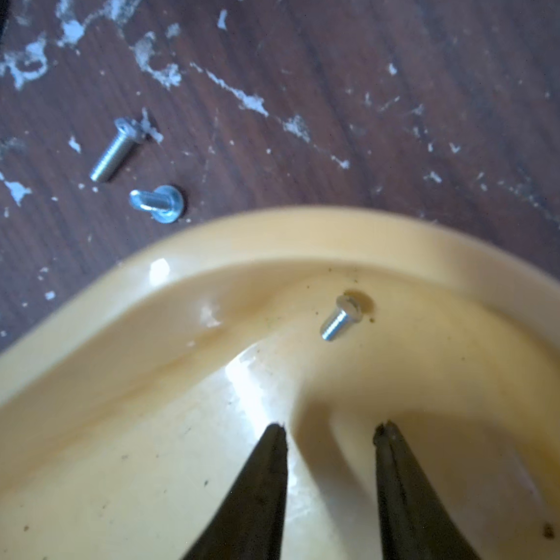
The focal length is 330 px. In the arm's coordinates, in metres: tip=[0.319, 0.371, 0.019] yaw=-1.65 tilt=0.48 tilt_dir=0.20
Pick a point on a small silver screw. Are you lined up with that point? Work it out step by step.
Small silver screw: pixel (131, 134)
Spot straight below the gripper: (331, 434)
Error right in the picture ≈ -0.063 m
Error up in the picture ≈ 0.087 m
Picture right, in the arm's axes = (cos(yaw), sin(yaw)) = (cos(-1.65), sin(-1.65)) = (-0.079, -0.997)
Picture up, in the arm's axes = (-sin(yaw), cos(yaw)) = (0.997, -0.079)
Move = error right × picture right + error up × picture up = -0.063 × (-0.079, -0.997) + 0.087 × (0.997, -0.079) = (0.092, 0.056) m
New position = tip + move = (0.319, 0.371) + (0.092, 0.056) = (0.411, 0.427) m
Length of the move = √(0.092² + 0.056²) = 0.108 m
Lined up (within 0.02 m)? 0.108 ≥ 0.02, so no
